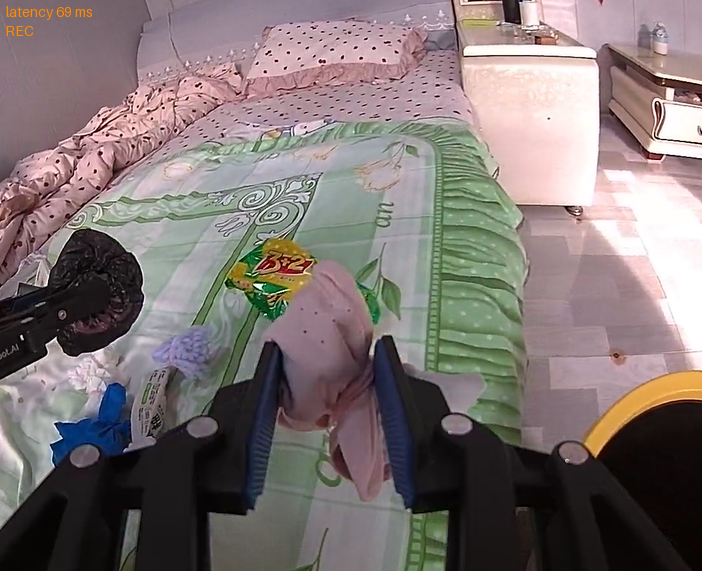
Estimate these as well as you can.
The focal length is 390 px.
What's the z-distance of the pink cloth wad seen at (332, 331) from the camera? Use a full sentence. From the lens, the pink cloth wad seen at (332, 331) is about 125 millimetres away.
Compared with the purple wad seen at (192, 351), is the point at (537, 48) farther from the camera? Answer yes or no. yes
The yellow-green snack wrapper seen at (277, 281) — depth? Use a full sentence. The yellow-green snack wrapper seen at (277, 281) has a depth from the camera of 428 millimetres.
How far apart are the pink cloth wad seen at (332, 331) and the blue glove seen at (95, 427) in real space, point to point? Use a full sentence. The distance separating the pink cloth wad seen at (332, 331) and the blue glove seen at (95, 427) is roughly 366 millimetres.
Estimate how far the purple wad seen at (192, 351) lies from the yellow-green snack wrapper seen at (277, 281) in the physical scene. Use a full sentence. The yellow-green snack wrapper seen at (277, 281) and the purple wad seen at (192, 351) are 126 millimetres apart.
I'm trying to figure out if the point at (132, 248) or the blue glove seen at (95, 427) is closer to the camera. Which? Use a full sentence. Checking the point at (132, 248) against the blue glove seen at (95, 427), the one with less depth is the blue glove seen at (95, 427).
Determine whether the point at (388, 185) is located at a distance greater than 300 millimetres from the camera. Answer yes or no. yes
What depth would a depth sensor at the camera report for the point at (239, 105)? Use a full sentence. Looking through the camera, the point at (239, 105) is about 1550 millimetres away.
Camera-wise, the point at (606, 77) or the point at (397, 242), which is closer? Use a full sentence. When the point at (606, 77) and the point at (397, 242) are compared by distance to the camera, the closer is the point at (397, 242).
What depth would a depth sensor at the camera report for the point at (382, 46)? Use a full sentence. Along the camera's viewing axis, the point at (382, 46) is 1405 millimetres out.
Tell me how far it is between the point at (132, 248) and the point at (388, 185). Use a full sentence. distance from the point at (132, 248) to the point at (388, 185) is roughly 511 millimetres
